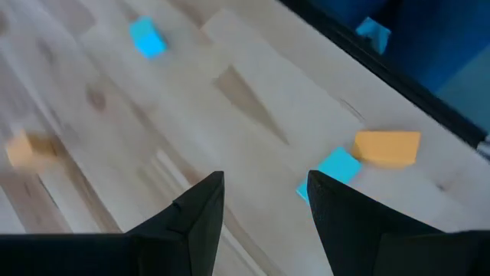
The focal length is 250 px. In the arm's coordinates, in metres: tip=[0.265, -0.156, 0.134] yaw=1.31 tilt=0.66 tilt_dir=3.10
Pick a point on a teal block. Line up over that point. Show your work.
Teal block: pixel (150, 44)
Where the gripper would land: (281, 201)
Offset right in the image ~ -0.149 m
Offset up in the image ~ 0.184 m
Image right, in the arm's axes = (cos(yaw), sin(yaw)) = (cos(1.31), sin(1.31)) = (0.258, 0.966)
Image up, in the arm's axes = (-sin(yaw), cos(yaw)) = (-0.966, 0.258)
Move = offset right * image right + offset up * image up = -0.149 * (0.258, 0.966) + 0.184 * (-0.966, 0.258) = (-0.216, -0.096) m
Goal = tip + move = (0.265, -0.156) + (-0.216, -0.096) = (0.049, -0.252) m
Distance to move = sqrt((-0.216)**2 + (-0.096)**2) = 0.236 m
Lined up already (within 0.02 m)? 0.236 >= 0.02, so no
